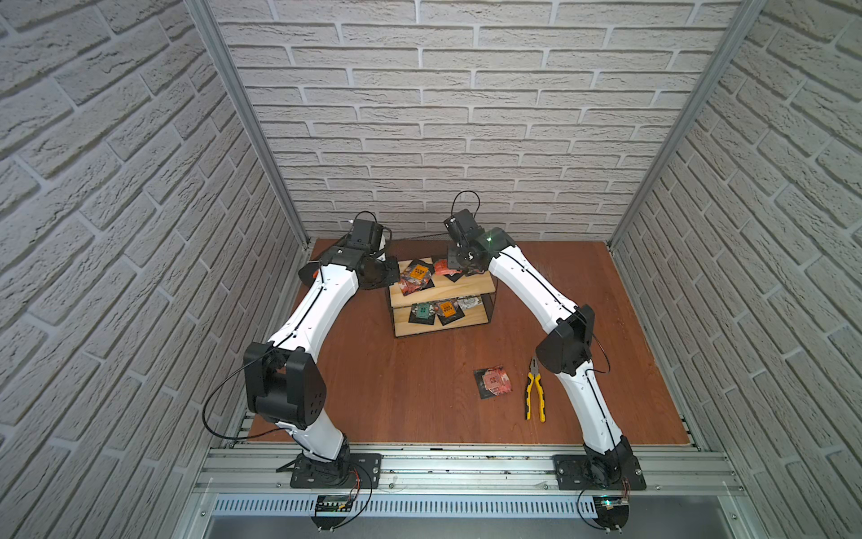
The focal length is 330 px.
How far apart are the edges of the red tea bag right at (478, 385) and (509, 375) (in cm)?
9.1
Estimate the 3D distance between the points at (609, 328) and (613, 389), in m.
0.199
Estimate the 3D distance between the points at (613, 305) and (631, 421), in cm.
36.3
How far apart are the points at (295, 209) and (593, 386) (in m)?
1.057
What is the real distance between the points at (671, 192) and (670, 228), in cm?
11.0
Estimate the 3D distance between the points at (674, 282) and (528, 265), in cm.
59.3
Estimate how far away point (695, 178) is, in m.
0.873
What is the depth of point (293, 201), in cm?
112.5
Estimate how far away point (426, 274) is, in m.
0.905
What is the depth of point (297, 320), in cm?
49.2
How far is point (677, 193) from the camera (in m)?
0.940
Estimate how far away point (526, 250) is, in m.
1.218
